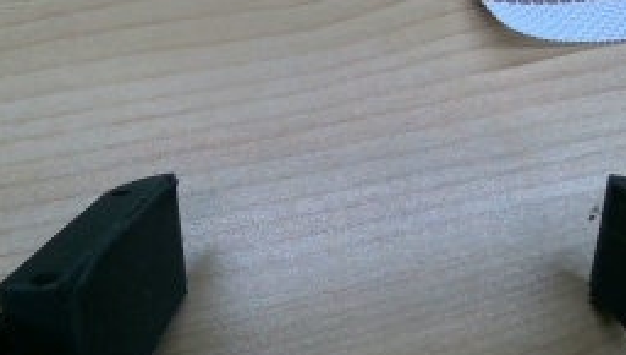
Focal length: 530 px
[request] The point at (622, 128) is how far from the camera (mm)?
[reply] Estimated at 118 millimeters.
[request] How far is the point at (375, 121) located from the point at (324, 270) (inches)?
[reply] They're about 1.5 inches apart.
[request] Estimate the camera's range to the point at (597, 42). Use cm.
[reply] That's 12.9 centimeters.
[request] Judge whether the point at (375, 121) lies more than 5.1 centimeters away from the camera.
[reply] yes
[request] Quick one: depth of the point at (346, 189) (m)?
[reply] About 0.112 meters from the camera.
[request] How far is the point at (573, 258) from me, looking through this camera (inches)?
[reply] Roughly 4.1 inches.
